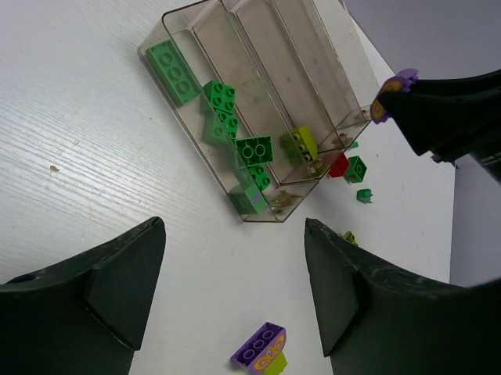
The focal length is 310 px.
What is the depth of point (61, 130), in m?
0.262
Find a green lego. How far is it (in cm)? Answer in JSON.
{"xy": [171, 68], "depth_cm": 29.3}
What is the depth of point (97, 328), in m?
0.083
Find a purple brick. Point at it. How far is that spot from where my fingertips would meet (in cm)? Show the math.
Where the fingertips would meet: at (233, 224), depth ≈ 14.9 cm
Purple brick: at (263, 347), depth ≈ 34.0 cm
Forward = object depth − fingertip depth = 34.0 − 14.9 = 19.1 cm
Right of the fingertips ≈ 2.6 cm
Down from the fingertips ≈ 15.8 cm
Straight-line distance = √(forward² + right² + down²) = √(19.1² + 2.6² + 15.8²) = 24.9 cm
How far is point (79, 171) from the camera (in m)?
0.267
